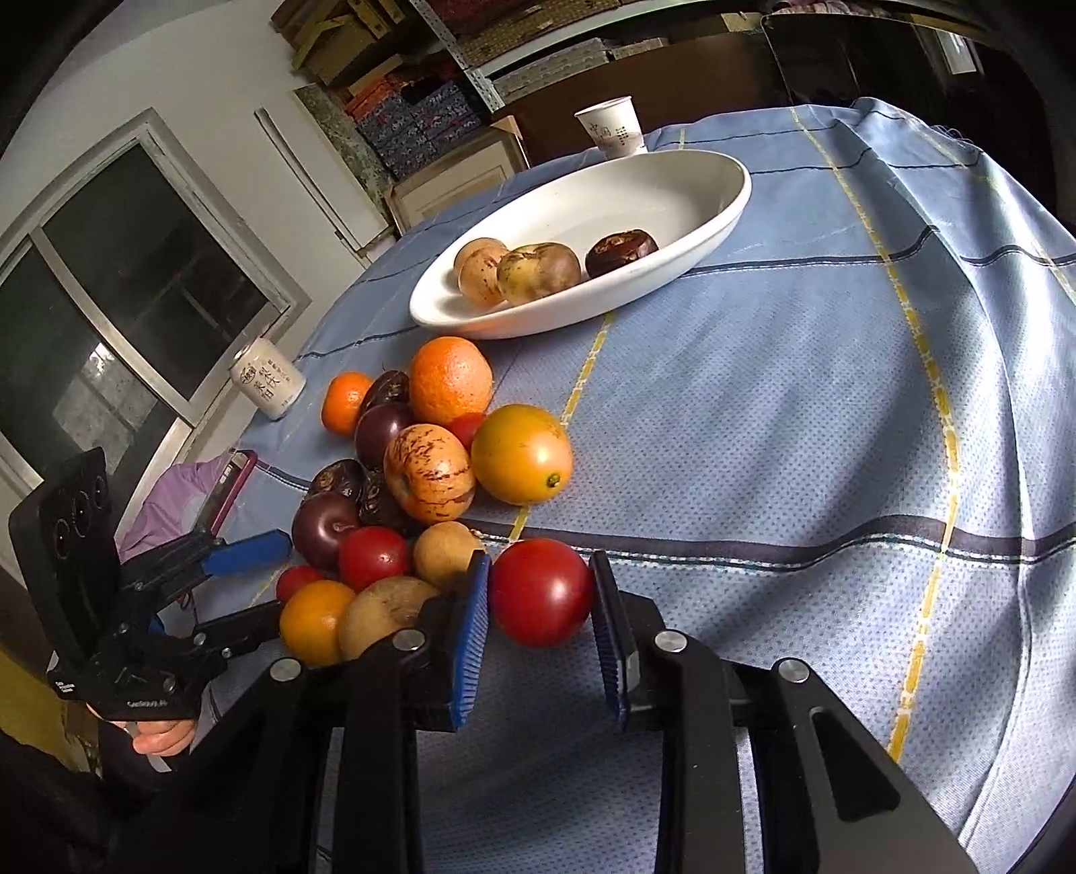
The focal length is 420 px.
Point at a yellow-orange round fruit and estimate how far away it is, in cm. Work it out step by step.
Pixel: (521, 450)
Edge pixels: (505, 406), (537, 502)
Size in pixels = √((537 − 505)² + (502 − 406)²) = 101 px
Actual size ≈ 3.7 cm
Distance = focal length × actual size / size in pixels = 420 × 3.7 / 101 = 15.4 cm
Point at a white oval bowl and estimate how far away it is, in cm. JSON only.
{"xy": [685, 195], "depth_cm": 25.8}
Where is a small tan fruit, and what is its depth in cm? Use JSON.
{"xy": [387, 608], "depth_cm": 11.7}
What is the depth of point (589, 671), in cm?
11.2
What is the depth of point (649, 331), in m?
0.20
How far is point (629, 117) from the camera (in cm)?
35.5
